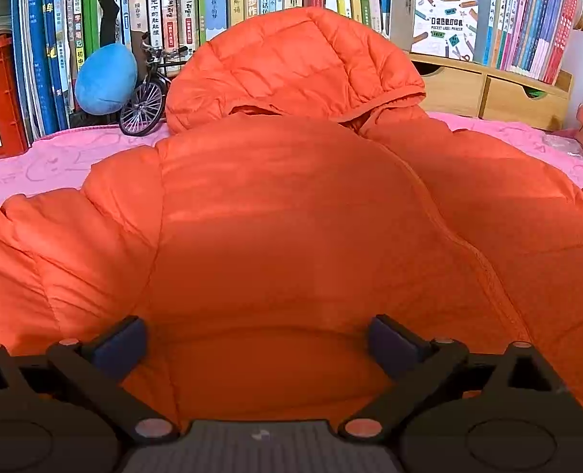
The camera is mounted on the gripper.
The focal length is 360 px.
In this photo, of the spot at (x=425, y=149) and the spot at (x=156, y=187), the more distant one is the spot at (x=425, y=149).
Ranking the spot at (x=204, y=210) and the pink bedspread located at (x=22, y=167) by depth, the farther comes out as the pink bedspread located at (x=22, y=167).
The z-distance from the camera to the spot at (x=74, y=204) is 17cm.
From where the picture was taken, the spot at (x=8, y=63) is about 25cm away.
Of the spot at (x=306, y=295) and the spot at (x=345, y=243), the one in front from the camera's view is the spot at (x=306, y=295).
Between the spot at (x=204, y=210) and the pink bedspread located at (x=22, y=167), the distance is 24cm.
